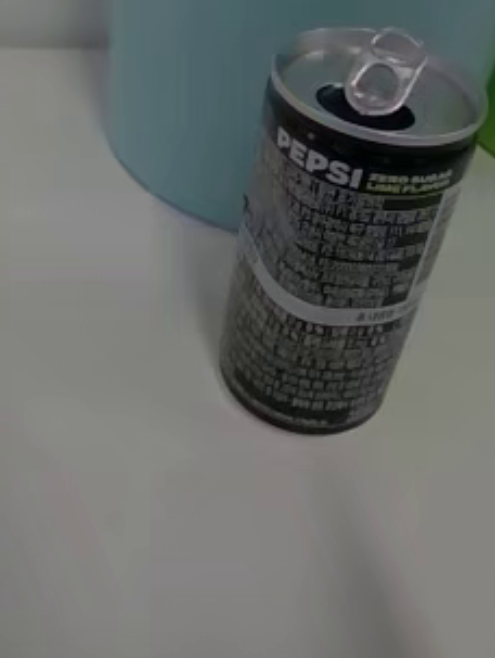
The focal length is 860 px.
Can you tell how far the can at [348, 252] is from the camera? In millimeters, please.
About 201 millimeters
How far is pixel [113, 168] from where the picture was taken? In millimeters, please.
About 333 millimeters
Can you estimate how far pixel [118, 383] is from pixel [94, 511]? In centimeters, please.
About 4.4 centimeters
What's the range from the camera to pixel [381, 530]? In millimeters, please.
About 228 millimeters
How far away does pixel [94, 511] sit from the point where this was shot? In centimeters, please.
About 22.1 centimeters
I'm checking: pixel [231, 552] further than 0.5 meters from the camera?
No
